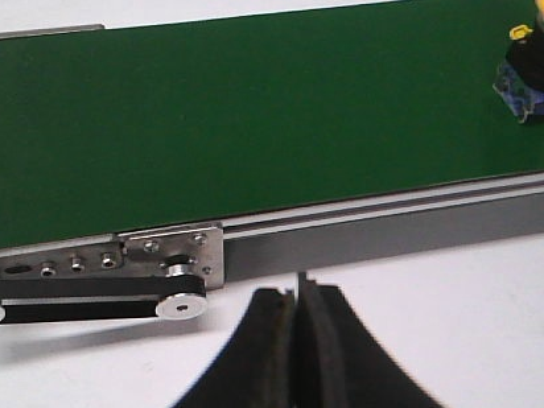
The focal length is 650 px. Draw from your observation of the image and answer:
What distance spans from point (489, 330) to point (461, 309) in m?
0.019

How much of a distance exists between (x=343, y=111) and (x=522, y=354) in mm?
171

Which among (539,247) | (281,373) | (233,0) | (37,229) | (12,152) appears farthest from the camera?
(233,0)

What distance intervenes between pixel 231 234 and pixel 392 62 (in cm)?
15.1

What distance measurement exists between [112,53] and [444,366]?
26.6cm

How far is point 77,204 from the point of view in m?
0.333

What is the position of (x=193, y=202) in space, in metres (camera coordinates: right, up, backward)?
(-0.040, 0.001, -0.336)

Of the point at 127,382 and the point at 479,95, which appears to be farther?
the point at 479,95

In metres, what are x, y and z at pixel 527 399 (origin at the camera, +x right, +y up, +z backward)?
(0.139, -0.106, -0.353)

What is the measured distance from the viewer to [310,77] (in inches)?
15.23

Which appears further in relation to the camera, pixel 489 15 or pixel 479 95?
pixel 489 15

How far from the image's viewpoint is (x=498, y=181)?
349 millimetres

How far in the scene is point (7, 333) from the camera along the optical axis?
370mm

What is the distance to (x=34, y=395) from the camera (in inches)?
13.83

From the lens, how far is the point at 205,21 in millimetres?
411

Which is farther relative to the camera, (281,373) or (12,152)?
(12,152)

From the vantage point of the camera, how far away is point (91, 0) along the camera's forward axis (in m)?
0.522

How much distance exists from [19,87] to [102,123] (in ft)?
0.184

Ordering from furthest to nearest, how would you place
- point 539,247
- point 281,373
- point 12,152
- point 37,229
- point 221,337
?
1. point 539,247
2. point 221,337
3. point 12,152
4. point 37,229
5. point 281,373

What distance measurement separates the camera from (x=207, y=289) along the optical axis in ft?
1.265

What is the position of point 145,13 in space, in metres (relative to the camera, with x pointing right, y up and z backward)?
(-0.100, 0.151, -0.515)

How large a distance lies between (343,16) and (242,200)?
0.157 m

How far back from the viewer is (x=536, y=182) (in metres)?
0.356
